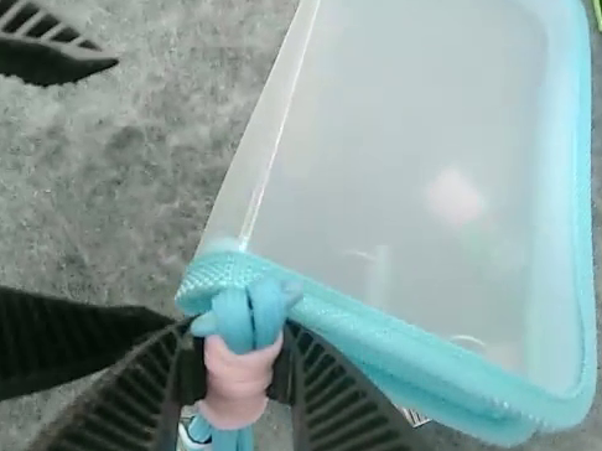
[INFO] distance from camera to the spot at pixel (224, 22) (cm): 25
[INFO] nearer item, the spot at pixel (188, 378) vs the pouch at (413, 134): spot at pixel (188, 378)
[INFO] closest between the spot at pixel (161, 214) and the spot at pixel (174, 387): spot at pixel (174, 387)
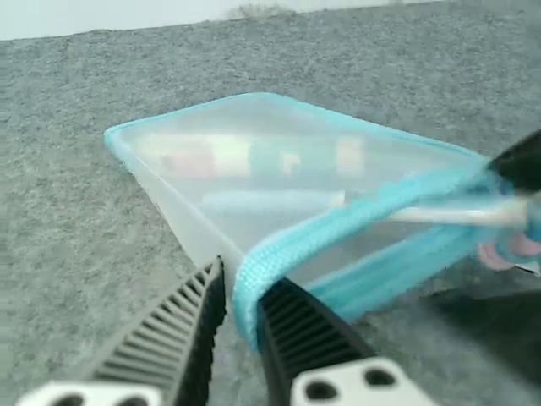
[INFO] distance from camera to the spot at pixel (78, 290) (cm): 22
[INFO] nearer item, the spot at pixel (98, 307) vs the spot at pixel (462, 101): spot at pixel (98, 307)
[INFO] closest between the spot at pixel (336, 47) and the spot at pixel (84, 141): spot at pixel (84, 141)
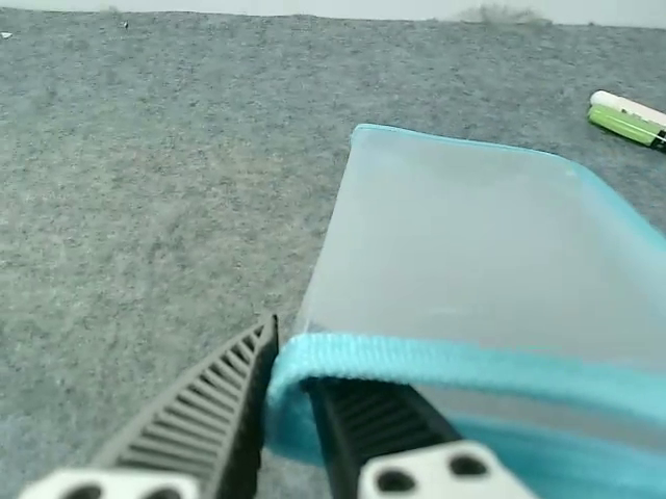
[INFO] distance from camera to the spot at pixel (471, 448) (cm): 8
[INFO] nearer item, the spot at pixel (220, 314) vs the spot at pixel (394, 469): spot at pixel (394, 469)
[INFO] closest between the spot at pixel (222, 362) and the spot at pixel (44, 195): spot at pixel (222, 362)
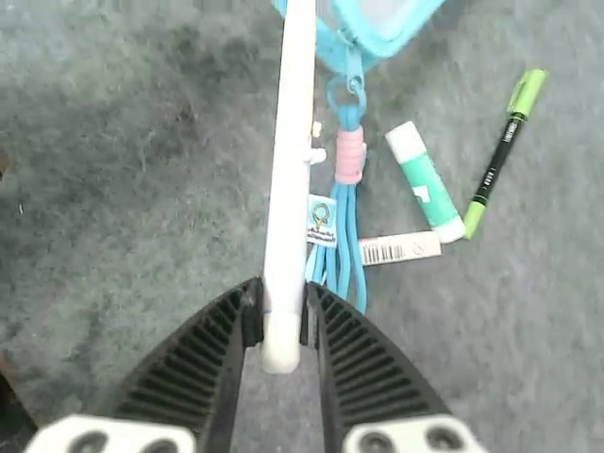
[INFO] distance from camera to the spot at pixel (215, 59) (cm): 27
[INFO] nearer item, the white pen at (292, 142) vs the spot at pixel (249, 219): white pen at (292, 142)
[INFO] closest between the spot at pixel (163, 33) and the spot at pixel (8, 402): spot at pixel (8, 402)
